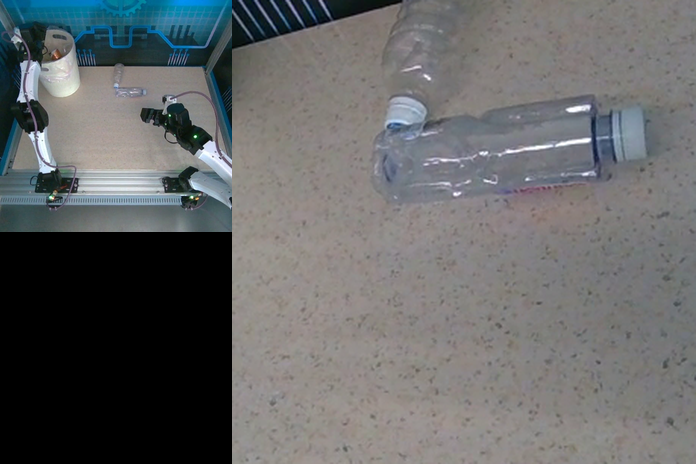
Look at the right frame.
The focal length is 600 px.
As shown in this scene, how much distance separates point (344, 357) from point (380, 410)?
50mm

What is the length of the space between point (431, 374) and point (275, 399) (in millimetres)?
118

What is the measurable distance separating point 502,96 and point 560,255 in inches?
6.35

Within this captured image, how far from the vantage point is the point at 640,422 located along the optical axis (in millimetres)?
314

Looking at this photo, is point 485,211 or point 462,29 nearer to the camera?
point 485,211

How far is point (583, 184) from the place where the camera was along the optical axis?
412 mm

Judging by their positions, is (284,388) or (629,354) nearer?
(629,354)

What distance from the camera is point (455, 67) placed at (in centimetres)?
50.9

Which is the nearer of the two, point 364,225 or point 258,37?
point 364,225

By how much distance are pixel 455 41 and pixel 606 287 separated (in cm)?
24.8

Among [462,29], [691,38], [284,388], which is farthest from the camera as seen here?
[462,29]

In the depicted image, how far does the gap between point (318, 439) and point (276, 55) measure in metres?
0.447

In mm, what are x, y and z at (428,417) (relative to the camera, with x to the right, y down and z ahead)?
(-22, 113, 353)

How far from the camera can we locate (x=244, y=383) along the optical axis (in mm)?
413

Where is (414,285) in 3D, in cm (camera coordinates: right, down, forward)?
(-3.5, 3.8, 41.2)

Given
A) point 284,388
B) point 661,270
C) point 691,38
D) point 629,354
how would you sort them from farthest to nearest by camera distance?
point 691,38 → point 284,388 → point 661,270 → point 629,354

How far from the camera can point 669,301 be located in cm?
34.7

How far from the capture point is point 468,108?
49.3 centimetres

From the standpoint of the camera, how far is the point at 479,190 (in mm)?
410

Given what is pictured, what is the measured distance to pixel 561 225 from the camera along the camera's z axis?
400mm

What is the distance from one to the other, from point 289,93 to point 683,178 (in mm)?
393

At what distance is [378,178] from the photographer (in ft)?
1.390

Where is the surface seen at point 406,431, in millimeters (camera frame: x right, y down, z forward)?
(-35, 121, 352)
